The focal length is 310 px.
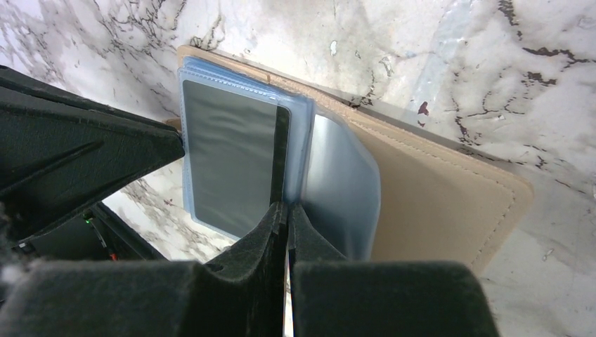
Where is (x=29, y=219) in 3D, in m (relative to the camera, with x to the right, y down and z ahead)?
(-0.117, 0.021, 0.130)

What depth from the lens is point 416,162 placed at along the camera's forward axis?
107mm

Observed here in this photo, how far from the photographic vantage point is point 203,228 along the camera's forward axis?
21.7cm

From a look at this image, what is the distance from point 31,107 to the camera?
0.115m

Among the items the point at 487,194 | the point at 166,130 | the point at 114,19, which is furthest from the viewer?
the point at 114,19

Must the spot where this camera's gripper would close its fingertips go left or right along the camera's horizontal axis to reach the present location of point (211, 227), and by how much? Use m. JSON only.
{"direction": "left", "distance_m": 0.047}

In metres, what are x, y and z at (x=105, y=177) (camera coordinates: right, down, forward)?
(-0.091, 0.004, 0.142)

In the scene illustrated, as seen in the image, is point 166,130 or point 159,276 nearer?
point 159,276

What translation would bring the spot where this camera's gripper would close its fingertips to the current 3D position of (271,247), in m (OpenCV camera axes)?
(-0.003, 0.005, -0.057)

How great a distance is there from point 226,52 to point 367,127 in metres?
0.077

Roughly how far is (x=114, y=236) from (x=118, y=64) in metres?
0.200

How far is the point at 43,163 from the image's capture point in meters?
0.126

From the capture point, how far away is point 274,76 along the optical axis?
0.130 meters

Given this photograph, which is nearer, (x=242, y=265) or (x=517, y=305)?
(x=242, y=265)

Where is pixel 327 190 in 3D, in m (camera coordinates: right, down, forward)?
(0.012, 0.009, 0.132)

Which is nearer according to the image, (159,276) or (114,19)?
(159,276)

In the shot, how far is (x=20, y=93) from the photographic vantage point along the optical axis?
0.387 ft

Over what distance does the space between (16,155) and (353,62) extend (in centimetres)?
13.7

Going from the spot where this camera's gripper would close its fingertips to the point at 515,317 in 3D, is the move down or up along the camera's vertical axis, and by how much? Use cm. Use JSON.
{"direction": "down", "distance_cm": 3.5}

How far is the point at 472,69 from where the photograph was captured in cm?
8.9

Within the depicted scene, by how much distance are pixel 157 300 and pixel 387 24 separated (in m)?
0.099

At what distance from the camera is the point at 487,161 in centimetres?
9.6

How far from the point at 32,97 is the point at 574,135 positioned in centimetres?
18.6

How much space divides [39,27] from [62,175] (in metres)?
0.204

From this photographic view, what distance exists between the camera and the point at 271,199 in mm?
149

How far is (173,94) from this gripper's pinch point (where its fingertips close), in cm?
9.7

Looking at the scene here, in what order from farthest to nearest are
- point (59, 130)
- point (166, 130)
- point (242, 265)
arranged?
point (166, 130)
point (59, 130)
point (242, 265)
